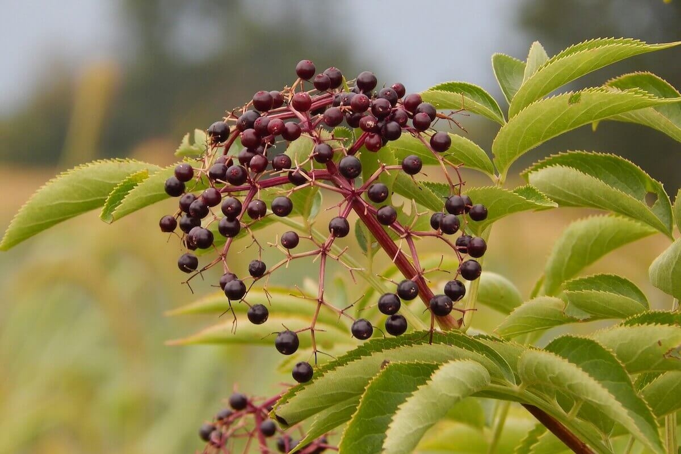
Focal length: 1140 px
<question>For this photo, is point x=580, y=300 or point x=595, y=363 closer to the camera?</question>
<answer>point x=595, y=363</answer>
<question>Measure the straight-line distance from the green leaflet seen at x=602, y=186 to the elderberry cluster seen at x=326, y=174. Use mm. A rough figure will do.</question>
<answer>120</answer>
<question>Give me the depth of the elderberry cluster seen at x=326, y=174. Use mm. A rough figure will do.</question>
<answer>435</answer>
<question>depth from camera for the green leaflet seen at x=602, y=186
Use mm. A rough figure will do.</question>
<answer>474</answer>
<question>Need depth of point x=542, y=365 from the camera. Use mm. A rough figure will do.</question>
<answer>393</answer>
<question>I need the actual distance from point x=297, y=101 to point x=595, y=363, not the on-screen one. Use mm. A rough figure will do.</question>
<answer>148</answer>
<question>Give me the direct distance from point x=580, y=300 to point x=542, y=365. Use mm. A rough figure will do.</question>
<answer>68</answer>
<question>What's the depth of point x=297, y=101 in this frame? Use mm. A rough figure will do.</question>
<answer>438</answer>
